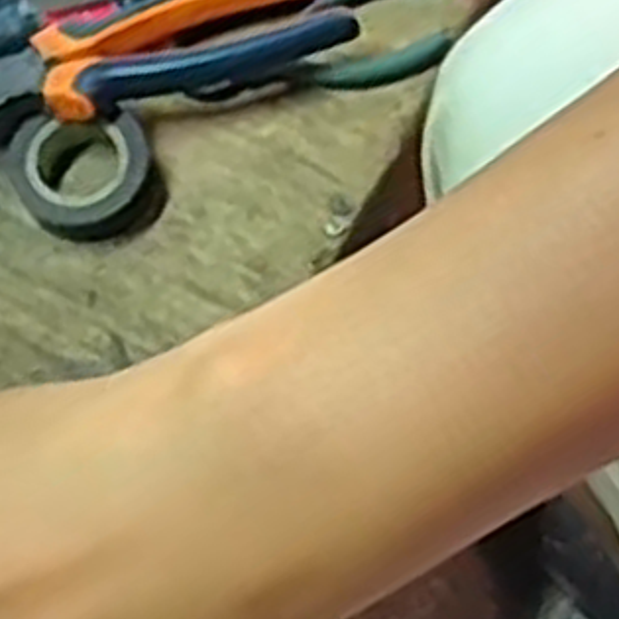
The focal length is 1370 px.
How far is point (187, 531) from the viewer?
0.734ft

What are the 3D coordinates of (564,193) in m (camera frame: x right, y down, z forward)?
(0.039, -0.018, 0.211)

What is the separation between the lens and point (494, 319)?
0.21m

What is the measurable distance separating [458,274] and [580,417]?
2.9cm

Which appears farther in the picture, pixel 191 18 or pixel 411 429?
pixel 191 18

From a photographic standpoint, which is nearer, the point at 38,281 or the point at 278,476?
the point at 278,476

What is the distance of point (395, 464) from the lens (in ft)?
0.70

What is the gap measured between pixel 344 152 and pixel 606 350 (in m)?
0.39

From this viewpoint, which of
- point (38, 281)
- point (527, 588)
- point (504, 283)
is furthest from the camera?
point (527, 588)

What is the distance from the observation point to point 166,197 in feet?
1.95

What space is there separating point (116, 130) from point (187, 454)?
1.236 feet

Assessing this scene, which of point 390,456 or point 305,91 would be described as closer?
point 390,456

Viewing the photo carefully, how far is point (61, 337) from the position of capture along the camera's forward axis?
58.0cm

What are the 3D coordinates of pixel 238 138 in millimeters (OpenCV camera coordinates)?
(-30, -73, 601)

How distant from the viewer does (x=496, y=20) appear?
19.03 inches

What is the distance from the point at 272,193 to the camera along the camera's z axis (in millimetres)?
587

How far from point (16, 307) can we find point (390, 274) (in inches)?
15.32

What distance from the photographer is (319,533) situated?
0.718 ft

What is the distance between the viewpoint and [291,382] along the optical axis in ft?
0.72

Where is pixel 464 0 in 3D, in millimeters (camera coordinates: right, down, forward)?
(69, -136, 614)

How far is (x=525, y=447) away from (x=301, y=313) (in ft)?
0.14

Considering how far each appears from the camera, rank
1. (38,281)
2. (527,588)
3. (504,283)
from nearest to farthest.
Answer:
(504,283), (38,281), (527,588)

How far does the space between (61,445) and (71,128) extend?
1.234 ft
